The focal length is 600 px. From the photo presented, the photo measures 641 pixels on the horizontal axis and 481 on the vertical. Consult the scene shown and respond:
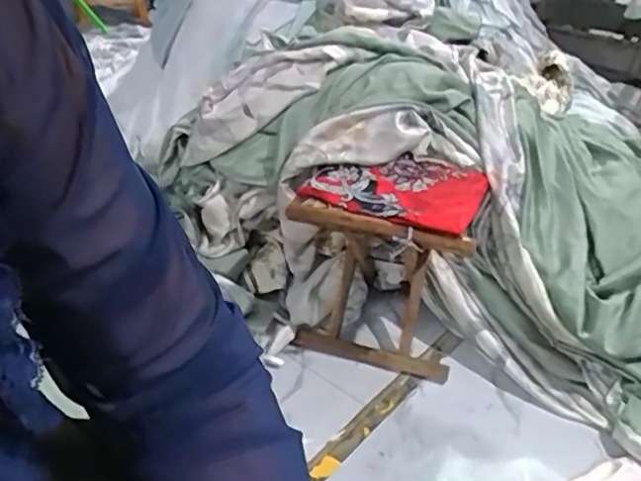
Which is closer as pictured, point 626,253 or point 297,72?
point 626,253

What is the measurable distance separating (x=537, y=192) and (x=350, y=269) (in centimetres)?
36.8

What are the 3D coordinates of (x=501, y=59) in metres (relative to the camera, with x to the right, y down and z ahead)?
(0.416, -0.416, 1.387)

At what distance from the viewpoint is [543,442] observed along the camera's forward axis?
3.166 feet

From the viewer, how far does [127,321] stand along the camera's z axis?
288mm

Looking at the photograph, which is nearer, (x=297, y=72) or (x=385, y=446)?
(x=385, y=446)

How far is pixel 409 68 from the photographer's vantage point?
3.846 ft

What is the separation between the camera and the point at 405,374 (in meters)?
1.060

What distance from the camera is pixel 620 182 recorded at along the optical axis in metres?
1.083

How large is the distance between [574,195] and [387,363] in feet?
1.481

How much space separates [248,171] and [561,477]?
2.528 feet

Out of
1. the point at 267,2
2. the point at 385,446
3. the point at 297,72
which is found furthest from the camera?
the point at 267,2

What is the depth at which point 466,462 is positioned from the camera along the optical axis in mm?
924

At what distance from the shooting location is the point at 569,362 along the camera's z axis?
1.039 meters

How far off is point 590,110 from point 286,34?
32.41 inches

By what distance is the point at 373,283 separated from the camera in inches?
48.76

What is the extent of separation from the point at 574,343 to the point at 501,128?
0.401 meters

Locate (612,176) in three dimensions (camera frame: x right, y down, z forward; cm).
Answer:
(53.2, -11.6, 109.3)

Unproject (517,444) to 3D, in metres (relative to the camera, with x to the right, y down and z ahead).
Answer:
(0.318, 0.329, 0.969)

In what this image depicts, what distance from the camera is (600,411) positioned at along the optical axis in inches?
39.37

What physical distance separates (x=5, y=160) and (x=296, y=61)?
3.263 feet

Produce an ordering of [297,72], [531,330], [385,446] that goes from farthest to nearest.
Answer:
1. [297,72]
2. [531,330]
3. [385,446]

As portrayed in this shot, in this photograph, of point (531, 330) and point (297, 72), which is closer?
point (531, 330)
